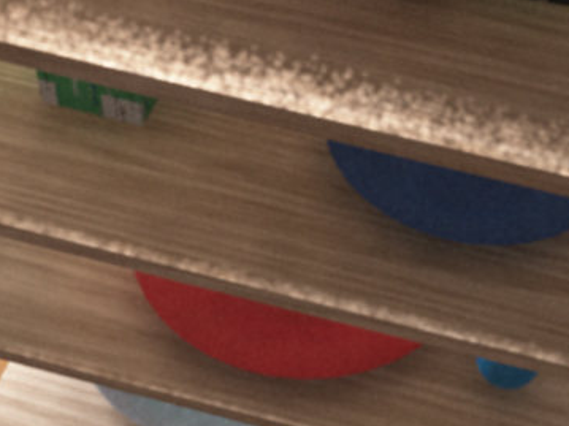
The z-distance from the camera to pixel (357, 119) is 458mm.
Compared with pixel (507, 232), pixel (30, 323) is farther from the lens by 135mm.
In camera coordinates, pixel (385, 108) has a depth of 463mm.
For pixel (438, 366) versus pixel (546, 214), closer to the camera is pixel (546, 214).
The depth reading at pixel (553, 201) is 597mm.
